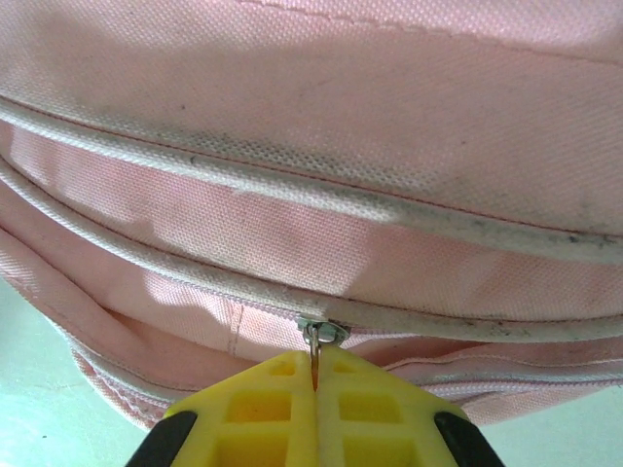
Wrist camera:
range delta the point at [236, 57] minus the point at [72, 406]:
-4.5 inches
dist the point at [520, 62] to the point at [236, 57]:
2.4 inches
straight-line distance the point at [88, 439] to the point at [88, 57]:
7.9 inches
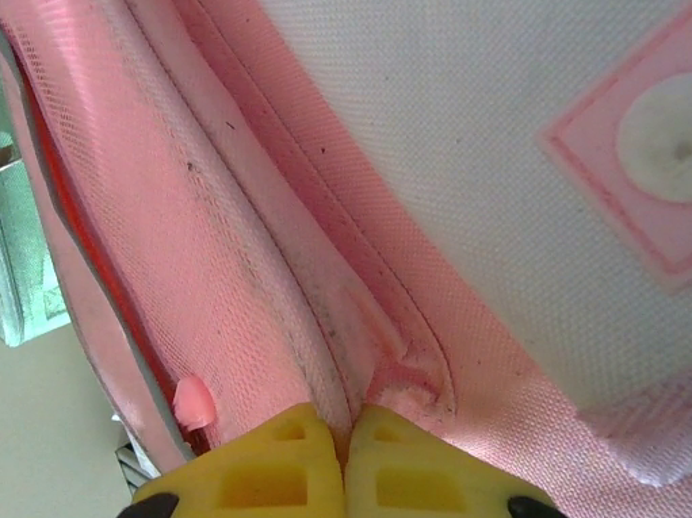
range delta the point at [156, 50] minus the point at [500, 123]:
0.8 inches
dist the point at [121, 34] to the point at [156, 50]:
0.3 inches
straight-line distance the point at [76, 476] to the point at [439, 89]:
27.2 inches
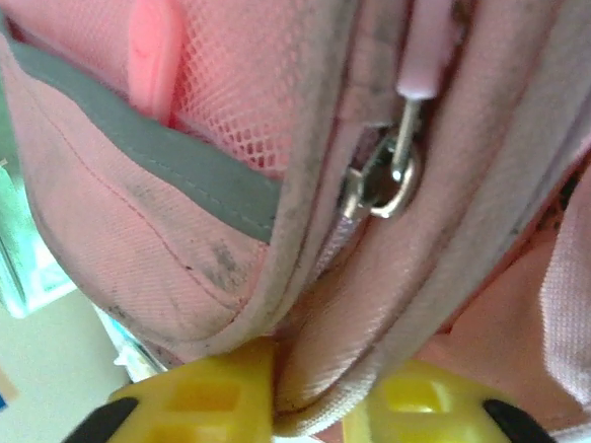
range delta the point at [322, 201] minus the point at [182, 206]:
-0.8 inches
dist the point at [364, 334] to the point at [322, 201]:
0.9 inches
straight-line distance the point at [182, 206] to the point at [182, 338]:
1.2 inches
